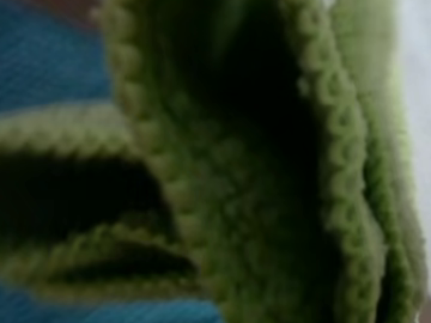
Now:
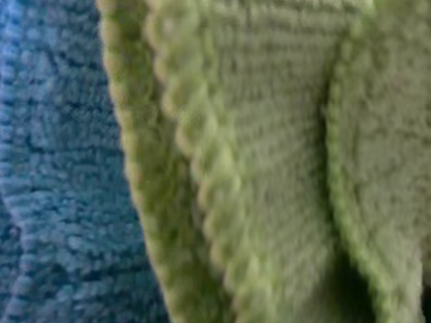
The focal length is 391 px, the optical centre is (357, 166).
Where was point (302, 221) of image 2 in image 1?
out of view
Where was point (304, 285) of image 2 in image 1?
out of view
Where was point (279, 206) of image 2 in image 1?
out of view
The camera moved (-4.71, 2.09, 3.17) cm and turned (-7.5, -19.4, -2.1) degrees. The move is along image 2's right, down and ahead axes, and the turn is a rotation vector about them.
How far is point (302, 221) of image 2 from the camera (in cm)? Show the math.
Match in image 1: out of view, so can't triangulate
Estimated depth ≈ 6.5 cm
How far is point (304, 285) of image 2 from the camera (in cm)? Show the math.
Match in image 1: out of view, so can't triangulate
Estimated depth ≈ 6.3 cm
